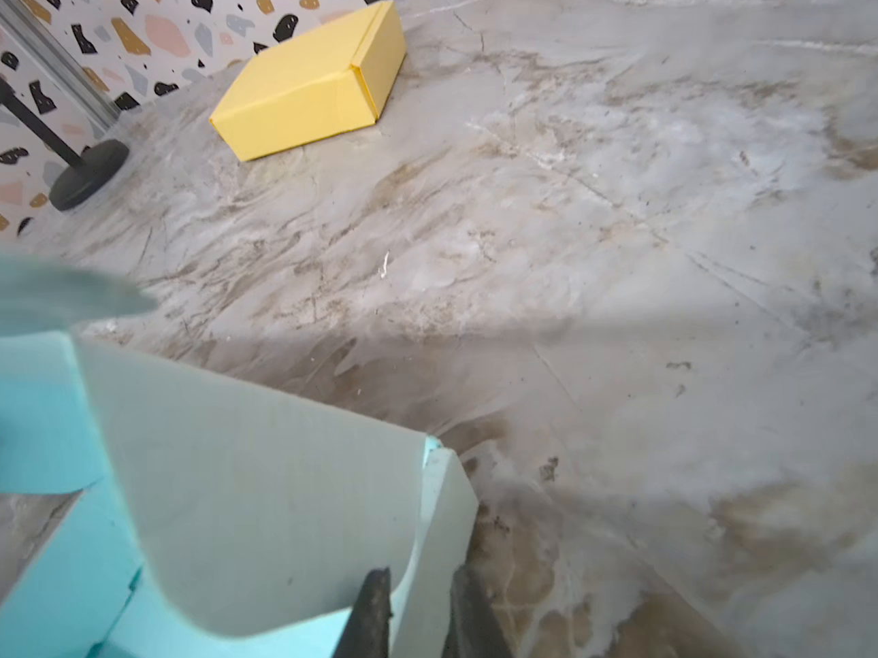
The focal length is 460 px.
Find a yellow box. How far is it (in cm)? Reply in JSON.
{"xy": [310, 90], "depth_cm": 35.2}
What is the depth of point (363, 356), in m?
0.232
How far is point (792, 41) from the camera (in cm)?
22.8
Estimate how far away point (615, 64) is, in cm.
27.7
